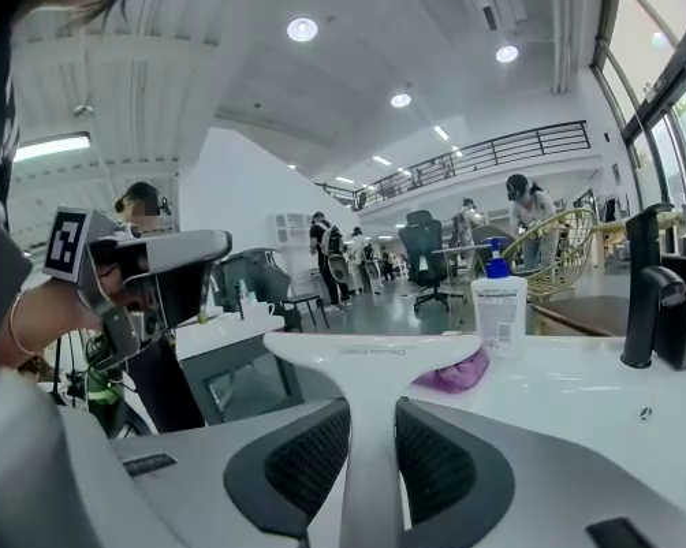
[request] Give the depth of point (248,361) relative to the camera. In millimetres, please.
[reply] 698 millimetres
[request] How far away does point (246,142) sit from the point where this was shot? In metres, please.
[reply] 3.36 metres
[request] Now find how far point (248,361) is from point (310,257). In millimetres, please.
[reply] 3514 millimetres
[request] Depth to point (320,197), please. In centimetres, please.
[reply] 470 centimetres
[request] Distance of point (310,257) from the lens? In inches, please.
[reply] 163 inches
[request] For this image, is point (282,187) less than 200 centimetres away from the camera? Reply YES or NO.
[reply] NO
